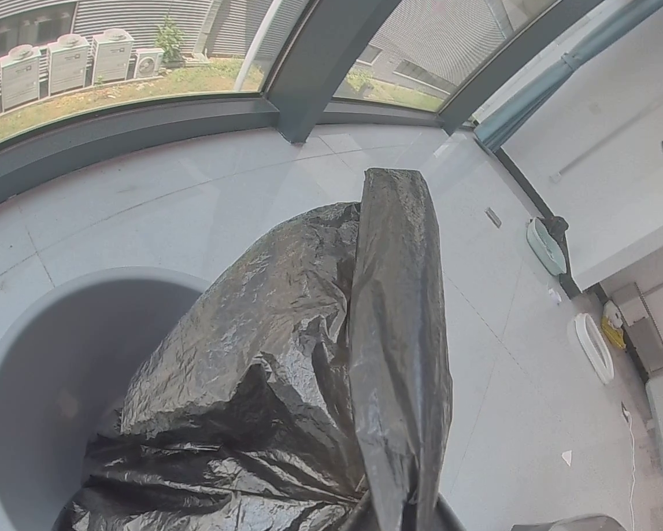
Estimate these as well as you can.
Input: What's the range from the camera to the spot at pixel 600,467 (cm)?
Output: That's 76.8 cm.
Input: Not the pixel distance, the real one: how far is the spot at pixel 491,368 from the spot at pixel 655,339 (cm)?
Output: Best guess: 317.6 cm.
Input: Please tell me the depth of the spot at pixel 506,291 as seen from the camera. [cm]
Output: I'd say 107.4 cm.
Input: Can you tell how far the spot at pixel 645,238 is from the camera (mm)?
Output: I'd estimate 1332 mm.
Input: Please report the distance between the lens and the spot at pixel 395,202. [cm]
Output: The spot at pixel 395,202 sits about 11.7 cm away.
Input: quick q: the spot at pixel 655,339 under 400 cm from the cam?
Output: Yes.
